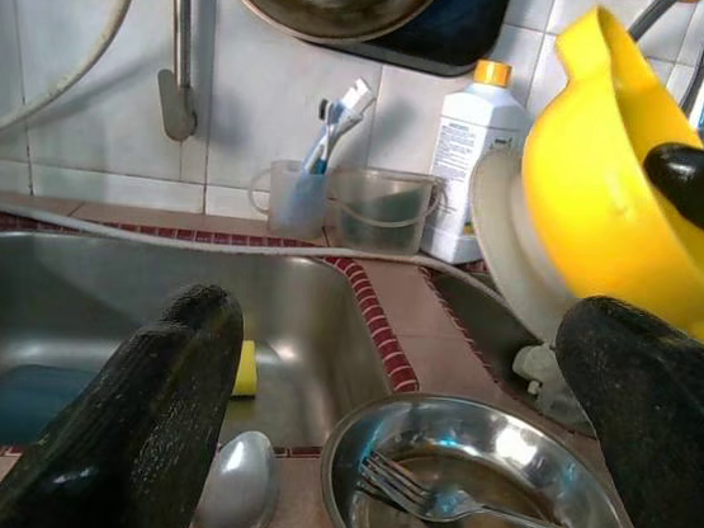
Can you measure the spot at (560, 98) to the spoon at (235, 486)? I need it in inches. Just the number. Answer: 8.5
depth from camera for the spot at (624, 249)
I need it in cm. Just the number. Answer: 16.3
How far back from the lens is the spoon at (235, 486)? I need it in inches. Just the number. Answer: 9.1
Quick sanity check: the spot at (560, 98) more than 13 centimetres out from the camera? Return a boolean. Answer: true
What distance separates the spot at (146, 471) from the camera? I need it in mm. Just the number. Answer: 62
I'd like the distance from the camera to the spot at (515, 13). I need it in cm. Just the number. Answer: 60.7
